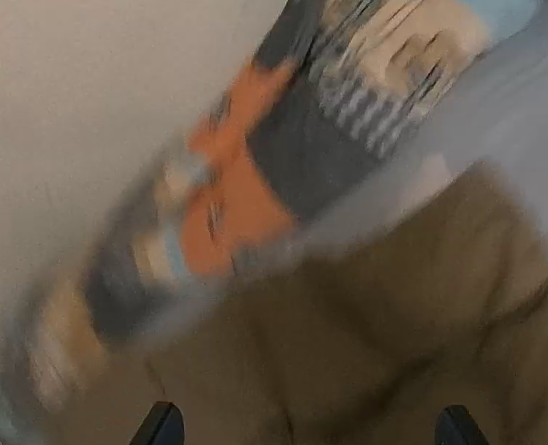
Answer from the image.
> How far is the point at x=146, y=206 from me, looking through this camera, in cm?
70.2 cm.
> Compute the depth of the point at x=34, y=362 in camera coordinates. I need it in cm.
86.8 cm.
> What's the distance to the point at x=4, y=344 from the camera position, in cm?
106.3 cm.
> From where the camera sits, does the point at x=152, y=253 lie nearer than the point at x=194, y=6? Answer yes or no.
Yes.
